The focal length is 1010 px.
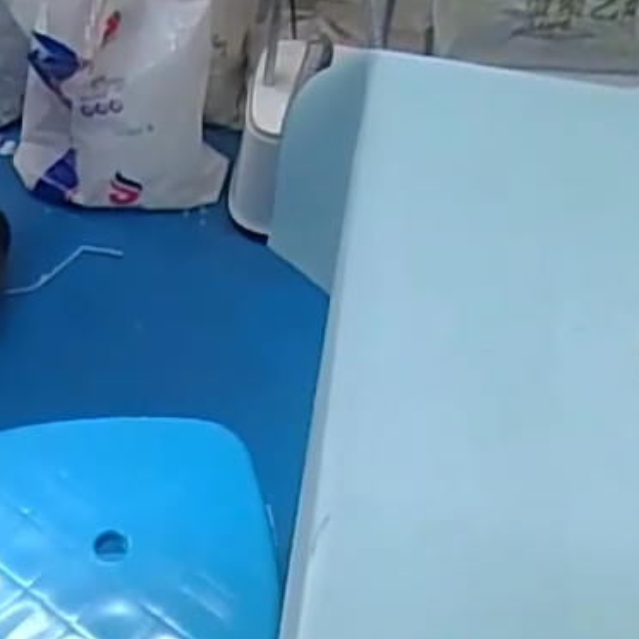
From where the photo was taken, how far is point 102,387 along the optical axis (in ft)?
5.60

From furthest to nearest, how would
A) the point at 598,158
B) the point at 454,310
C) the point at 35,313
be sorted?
1. the point at 35,313
2. the point at 598,158
3. the point at 454,310

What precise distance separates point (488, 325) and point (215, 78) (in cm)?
144.3

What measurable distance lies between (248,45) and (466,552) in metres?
1.62

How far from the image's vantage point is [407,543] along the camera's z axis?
0.53 metres

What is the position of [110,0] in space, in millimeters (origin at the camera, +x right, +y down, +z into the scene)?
(-353, -534, 1675)

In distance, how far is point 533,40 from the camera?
159.6 cm

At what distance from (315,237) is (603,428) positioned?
2.297 ft

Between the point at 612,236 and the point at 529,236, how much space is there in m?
0.06

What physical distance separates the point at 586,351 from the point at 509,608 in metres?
0.19

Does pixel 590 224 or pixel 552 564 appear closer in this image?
pixel 552 564

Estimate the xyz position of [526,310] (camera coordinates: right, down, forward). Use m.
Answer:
(0.128, -0.005, 0.652)

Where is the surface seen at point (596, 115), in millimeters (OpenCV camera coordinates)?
(200, -148, 769)

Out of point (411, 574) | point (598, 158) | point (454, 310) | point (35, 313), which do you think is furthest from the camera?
point (35, 313)

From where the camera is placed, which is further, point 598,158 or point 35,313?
point 35,313

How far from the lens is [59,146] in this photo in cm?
180.7

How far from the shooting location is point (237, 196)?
1.82 m

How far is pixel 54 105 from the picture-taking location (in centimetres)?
177.6

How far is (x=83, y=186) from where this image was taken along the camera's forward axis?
5.935 ft

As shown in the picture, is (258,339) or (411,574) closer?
(411,574)

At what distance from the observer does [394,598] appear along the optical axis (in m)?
0.51

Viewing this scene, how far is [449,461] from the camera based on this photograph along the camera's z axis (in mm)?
566

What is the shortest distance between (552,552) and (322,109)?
0.65 metres
